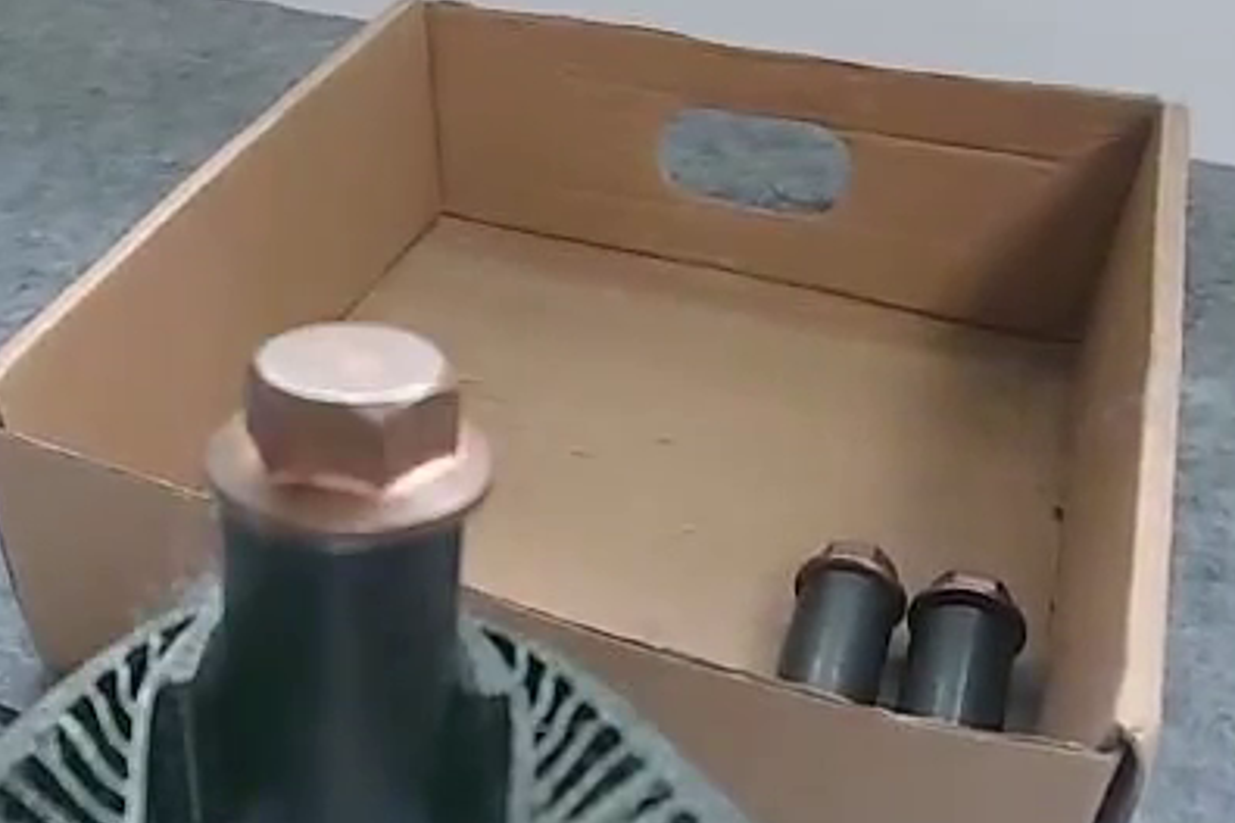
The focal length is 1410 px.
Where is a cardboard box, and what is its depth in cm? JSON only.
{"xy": [924, 369], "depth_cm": 33.6}
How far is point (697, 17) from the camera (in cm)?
45.4
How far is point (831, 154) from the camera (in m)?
0.424
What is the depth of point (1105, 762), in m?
0.175
